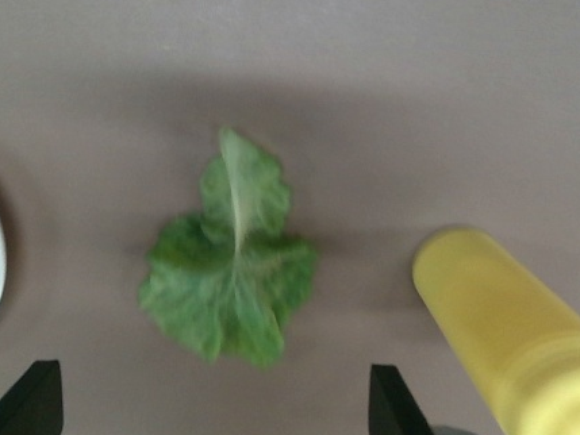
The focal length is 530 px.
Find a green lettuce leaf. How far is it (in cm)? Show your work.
Location: (222, 289)
Opposite edges: (176, 219), (306, 296)
Size in pixels = √((306 - 176)² + (296 - 219)²) = 151 px
True size ≈ 10.8 cm
Depth = focal length · true size / size in pixels = 530 · 10.8 / 151 = 37.9 cm
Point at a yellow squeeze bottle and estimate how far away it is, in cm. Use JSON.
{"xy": [565, 395], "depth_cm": 21.0}
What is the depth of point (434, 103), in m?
0.340
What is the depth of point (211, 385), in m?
0.399
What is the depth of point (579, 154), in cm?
34.9
